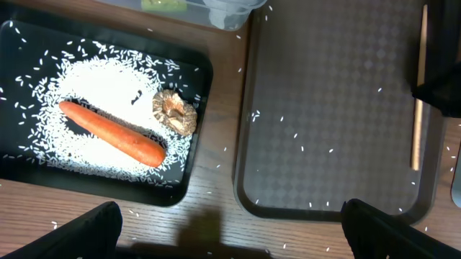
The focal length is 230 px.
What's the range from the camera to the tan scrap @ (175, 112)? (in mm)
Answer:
Approximately 286 mm.
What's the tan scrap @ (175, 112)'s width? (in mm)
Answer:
Approximately 38 mm.
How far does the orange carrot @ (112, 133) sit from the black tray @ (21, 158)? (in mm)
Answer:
Approximately 122 mm.
